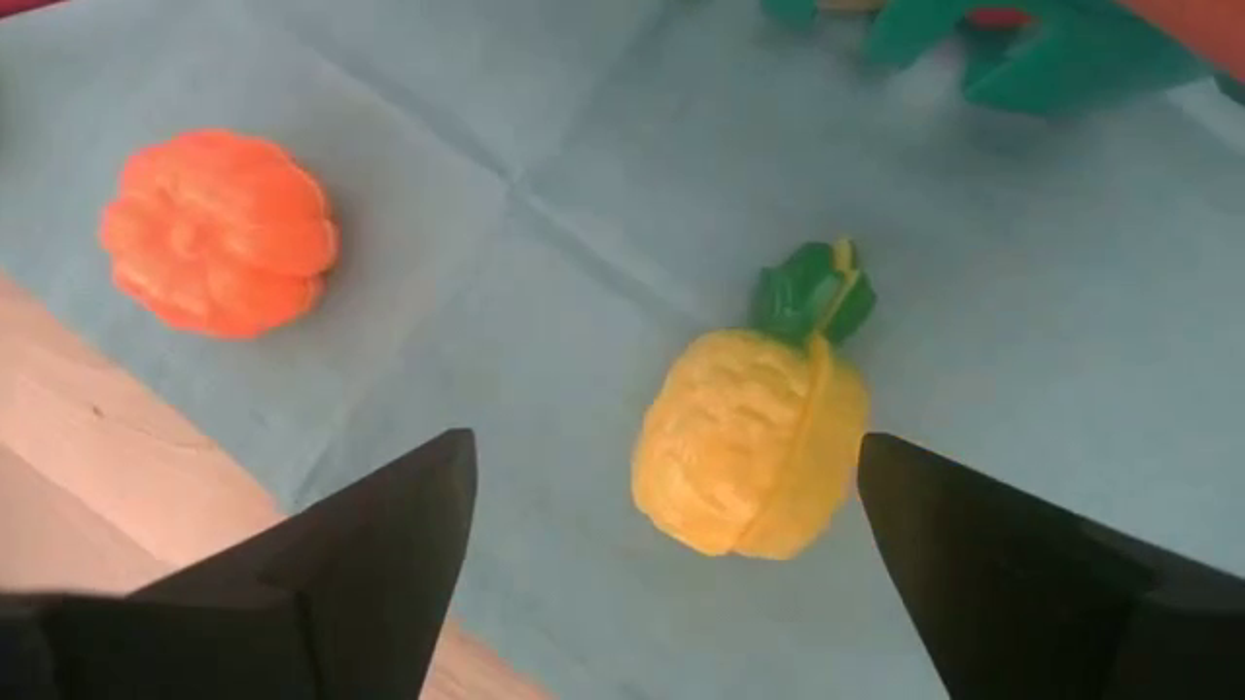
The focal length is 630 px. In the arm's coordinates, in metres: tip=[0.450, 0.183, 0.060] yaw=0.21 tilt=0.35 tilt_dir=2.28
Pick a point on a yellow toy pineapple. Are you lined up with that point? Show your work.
Yellow toy pineapple: pixel (759, 415)
Going straight down, the gripper lands at: (692, 429)
Gap right in the picture ≈ 0.014 m
Gap up in the picture ≈ 0.003 m
Picture right, in the arm's axes = (cos(yaw), sin(yaw)) = (cos(0.21), sin(0.21)) = (0.978, 0.208)
Picture up, in the arm's axes = (-sin(yaw), cos(yaw)) = (-0.208, 0.978)
Move = gap right × picture right + gap up × picture up = 0.014 × (0.978, 0.208) + 0.003 × (-0.208, 0.978) = (0.013, 0.006) m
Goal = tip + move = (0.450, 0.183) + (0.013, 0.006) = (0.463, 0.189) m
Distance to move = √(0.013² + 0.006²) = 0.014 m
Lined up (within 0.02 m)? 0.014 < 0.02, so yes
